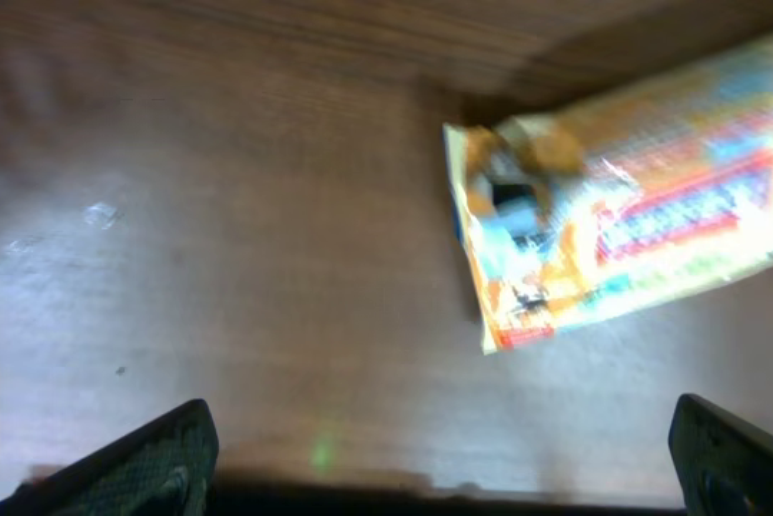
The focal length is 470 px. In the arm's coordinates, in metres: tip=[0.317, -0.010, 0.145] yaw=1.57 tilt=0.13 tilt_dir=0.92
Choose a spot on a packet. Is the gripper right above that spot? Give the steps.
Packet: pixel (637, 195)
Where the gripper would land: (414, 170)
Gap right in the picture ≈ 0.096 m
Gap up in the picture ≈ -0.001 m
Picture right, in the arm's axes = (cos(yaw), sin(yaw)) = (cos(1.57), sin(1.57)) = (0.001, 1.000)
Picture up, in the arm's axes = (-sin(yaw), cos(yaw)) = (-1.000, 0.001)
Move = gap right × picture right + gap up × picture up = 0.096 × (0.001, 1.000) + (-0.001) × (-1.000, 0.001) = (0.001, 0.096) m
New position = tip + move = (0.317, -0.010) + (0.001, 0.096) = (0.318, 0.086) m
Distance to move = √(0.001² + 0.096²) = 0.096 m
Lined up (within 0.02 m)? 0.096 ≥ 0.02, so no
